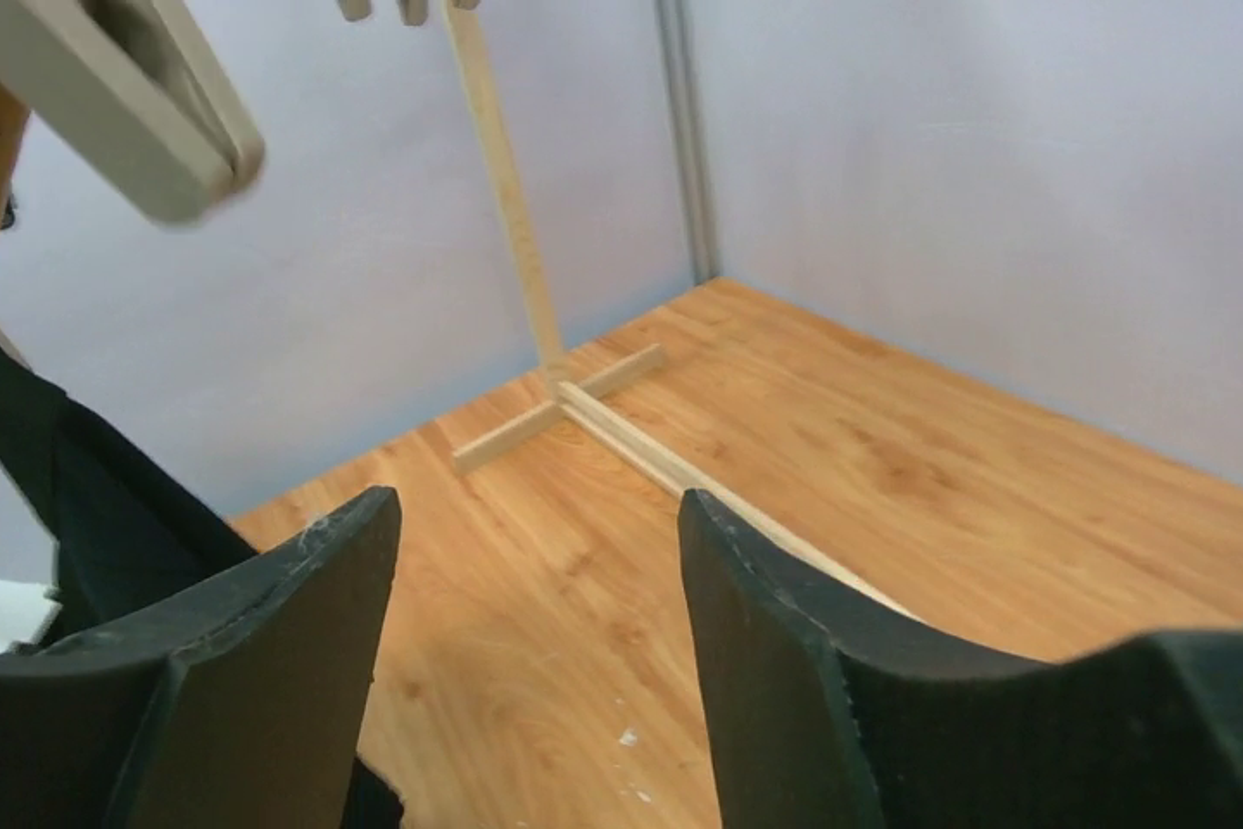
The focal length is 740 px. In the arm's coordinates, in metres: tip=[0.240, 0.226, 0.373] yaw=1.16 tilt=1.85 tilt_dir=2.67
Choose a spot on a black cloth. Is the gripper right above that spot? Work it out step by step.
Black cloth: pixel (145, 543)
Where the gripper would land: below the image
Gap right in the image ≈ -0.163 m
Gap up in the image ≈ 0.085 m
Image right, in the arm's axes = (cos(yaw), sin(yaw)) = (cos(1.16), sin(1.16)) = (0.399, 0.917)
Image up, in the arm's axes = (-sin(yaw), cos(yaw)) = (-0.917, 0.399)
Move = gap right × image right + gap up × image up = -0.163 × (0.399, 0.917) + 0.085 × (-0.917, 0.399) = (-0.143, -0.116) m
New position = tip + move = (0.240, 0.226) + (-0.143, -0.116) = (0.097, 0.110) m
Length of the move = √((-0.143)² + (-0.116)²) = 0.184 m
Lined up (within 0.02 m)? 0.184 ≥ 0.02, so no
